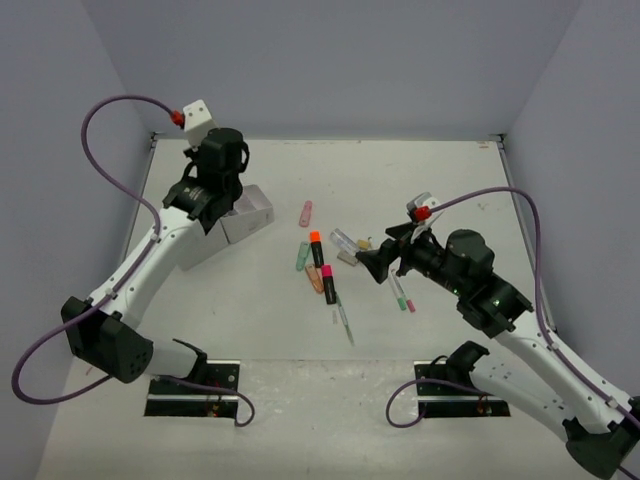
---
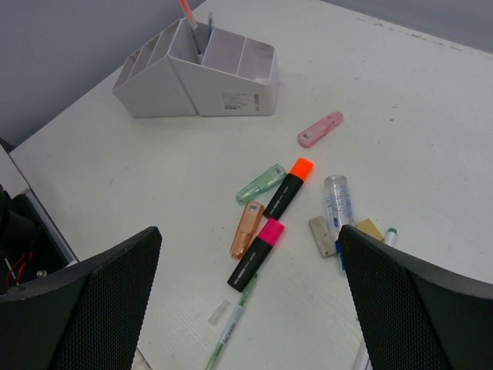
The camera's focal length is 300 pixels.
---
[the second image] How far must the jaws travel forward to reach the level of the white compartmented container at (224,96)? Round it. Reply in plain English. Something like 36 cm.
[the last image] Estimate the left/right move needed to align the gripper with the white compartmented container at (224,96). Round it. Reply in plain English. Should be 5 cm left.
